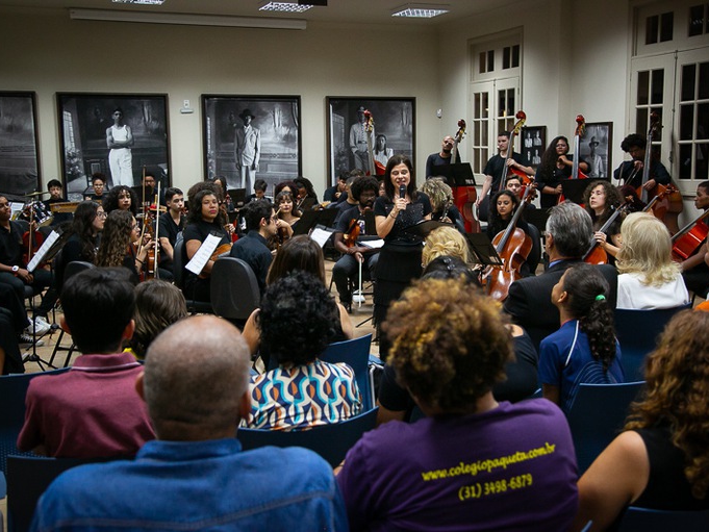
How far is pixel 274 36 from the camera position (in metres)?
11.7

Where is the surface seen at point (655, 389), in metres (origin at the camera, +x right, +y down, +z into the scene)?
(0.67, 0.28, 1.60)

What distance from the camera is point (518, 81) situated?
1053 cm

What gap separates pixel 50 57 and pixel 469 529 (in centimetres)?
1090

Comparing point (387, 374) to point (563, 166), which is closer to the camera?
point (387, 374)

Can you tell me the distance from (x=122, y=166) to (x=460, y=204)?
5461 millimetres

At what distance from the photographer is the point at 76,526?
1095 mm

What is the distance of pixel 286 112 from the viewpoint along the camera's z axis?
11.9m

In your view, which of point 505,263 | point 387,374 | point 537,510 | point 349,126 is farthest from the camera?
point 349,126

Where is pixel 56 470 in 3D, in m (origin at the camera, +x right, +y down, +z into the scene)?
(-0.73, 0.50, 1.75)

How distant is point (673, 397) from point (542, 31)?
930 cm

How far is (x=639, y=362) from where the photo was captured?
321 cm

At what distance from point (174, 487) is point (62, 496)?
174 millimetres

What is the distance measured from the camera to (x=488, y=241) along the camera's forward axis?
14.2 feet

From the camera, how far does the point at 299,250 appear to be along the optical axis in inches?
133

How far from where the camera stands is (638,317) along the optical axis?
3.17 m

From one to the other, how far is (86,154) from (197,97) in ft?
6.30

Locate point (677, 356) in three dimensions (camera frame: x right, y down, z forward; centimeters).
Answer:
(71, 20, 157)

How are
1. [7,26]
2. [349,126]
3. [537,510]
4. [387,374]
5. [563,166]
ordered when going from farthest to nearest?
[349,126], [7,26], [563,166], [387,374], [537,510]

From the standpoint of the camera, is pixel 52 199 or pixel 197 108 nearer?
pixel 52 199

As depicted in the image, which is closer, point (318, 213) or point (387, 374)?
point (387, 374)

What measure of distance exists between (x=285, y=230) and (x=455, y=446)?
16.1 ft

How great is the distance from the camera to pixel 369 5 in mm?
10499
